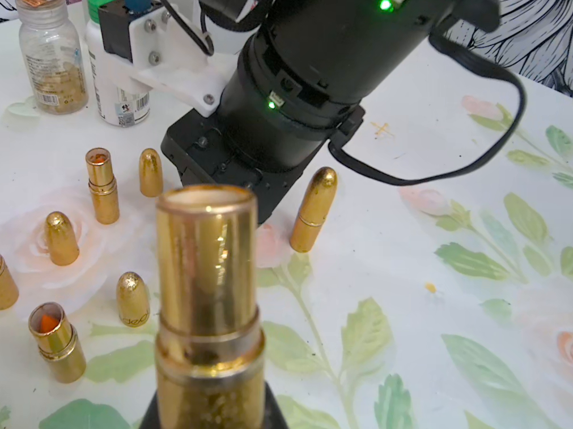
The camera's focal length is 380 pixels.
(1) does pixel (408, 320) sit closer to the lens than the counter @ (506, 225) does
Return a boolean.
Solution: true
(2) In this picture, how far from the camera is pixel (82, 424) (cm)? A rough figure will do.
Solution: About 20 centimeters from the camera.
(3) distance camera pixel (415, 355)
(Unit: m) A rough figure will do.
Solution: I'd say 0.27 meters.
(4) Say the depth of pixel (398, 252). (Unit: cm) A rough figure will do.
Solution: About 33 centimeters from the camera.
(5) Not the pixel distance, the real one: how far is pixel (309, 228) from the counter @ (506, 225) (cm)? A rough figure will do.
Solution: Around 19 centimeters.
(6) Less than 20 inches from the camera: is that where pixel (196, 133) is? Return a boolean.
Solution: true
